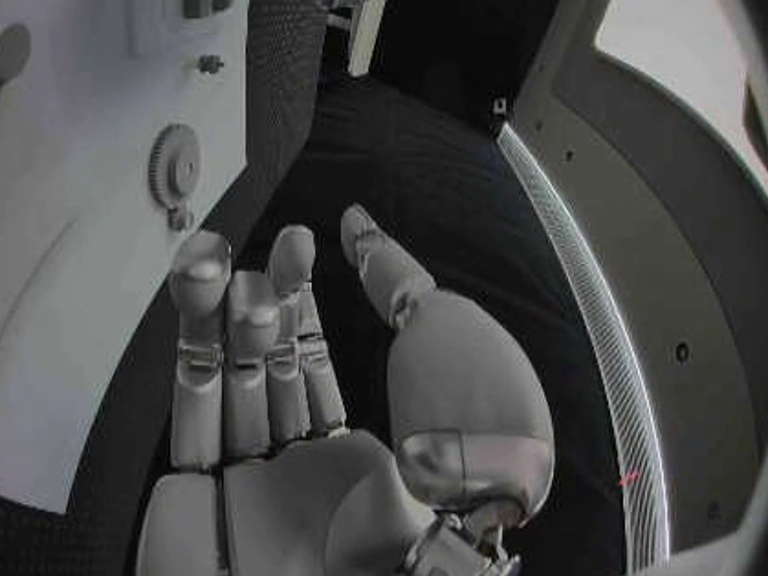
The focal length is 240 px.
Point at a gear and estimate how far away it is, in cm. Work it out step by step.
Pixel: (171, 164)
Edge pixels: (175, 127), (175, 210)
Size in pixels = 210 - 127 = 83 px
Physical size ~ 5.9 cm
Depth = focal length * physical size / size in pixels = 240 * 5.9 / 83 = 17.1 cm
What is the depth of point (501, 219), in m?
1.416
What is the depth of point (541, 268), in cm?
126.1
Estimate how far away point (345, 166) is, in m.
1.247
